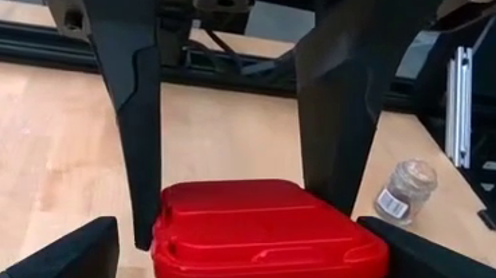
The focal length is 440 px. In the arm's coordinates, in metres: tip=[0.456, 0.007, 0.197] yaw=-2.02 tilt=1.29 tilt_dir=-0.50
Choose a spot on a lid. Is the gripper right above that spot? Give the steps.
Lid: pixel (252, 237)
Spot straight below the gripper: (234, 242)
Gap right in the image ≈ -0.002 m
Gap up in the image ≈ -0.017 m
Image right, in the arm's axes = (cos(yaw), sin(yaw)) = (cos(-2.02), sin(-2.02)) = (-0.434, -0.901)
Image up, in the arm's axes = (-sin(yaw), cos(yaw)) = (0.901, -0.434)
Move = gap right × image right + gap up × image up = -0.002 × (-0.434, -0.901) + (-0.017) × (0.901, -0.434) = (-0.014, 0.009) m
Goal = tip + move = (0.456, 0.007) + (-0.014, 0.009) = (0.442, 0.016) m
Distance to move = √((-0.014)² + 0.009²) = 0.017 m
Lined up (within 0.02 m)? 0.017 < 0.02, so yes
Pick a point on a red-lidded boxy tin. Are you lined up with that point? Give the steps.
Red-lidded boxy tin: pixel (269, 265)
Spot straight below the gripper: (234, 242)
Gap right in the image ≈ 0.000 m
Gap up in the image ≈ -0.025 m
Image right, in the arm's axes = (cos(yaw), sin(yaw)) = (cos(-2.02), sin(-2.02)) = (-0.434, -0.901)
Image up, in the arm's axes = (-sin(yaw), cos(yaw)) = (0.901, -0.434)
Move = gap right × image right + gap up × image up = 0.000 × (-0.434, -0.901) + (-0.025) × (0.901, -0.434) = (-0.023, 0.011) m
Goal = tip + move = (0.456, 0.007) + (-0.023, 0.011) = (0.433, 0.018) m
Distance to move = √((-0.023)² + 0.011²) = 0.025 m
Lined up (within 0.02 m)? 0.025 ≥ 0.02, so no
